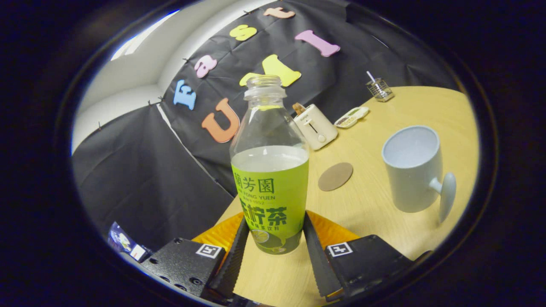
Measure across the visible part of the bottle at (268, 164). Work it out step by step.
Actual size ≈ 5.5 cm
Edges: (232, 171), (308, 158)
Apparent size = √((308 - 232)² + (171 - 158)²) = 77 px
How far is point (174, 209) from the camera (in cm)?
64.7
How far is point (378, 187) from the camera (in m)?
0.174
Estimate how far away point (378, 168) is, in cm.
21.2
